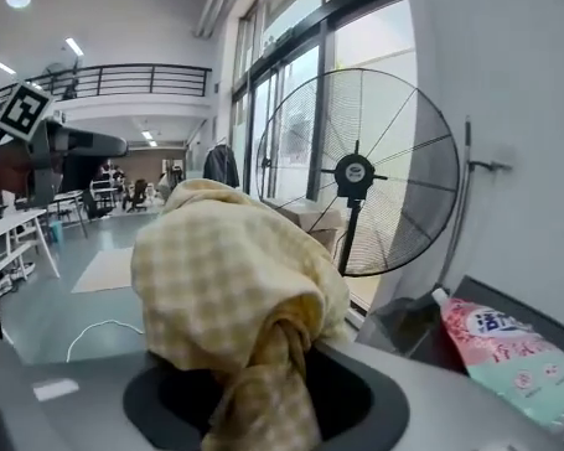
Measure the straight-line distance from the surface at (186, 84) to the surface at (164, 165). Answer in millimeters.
3034 millimeters.
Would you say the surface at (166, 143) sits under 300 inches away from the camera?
Yes.
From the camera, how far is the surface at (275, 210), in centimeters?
131.5 centimeters.
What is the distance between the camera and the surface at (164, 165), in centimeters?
561.4 centimeters.
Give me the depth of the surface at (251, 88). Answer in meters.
2.558 meters.
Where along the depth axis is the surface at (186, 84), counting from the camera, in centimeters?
350.6 centimeters.
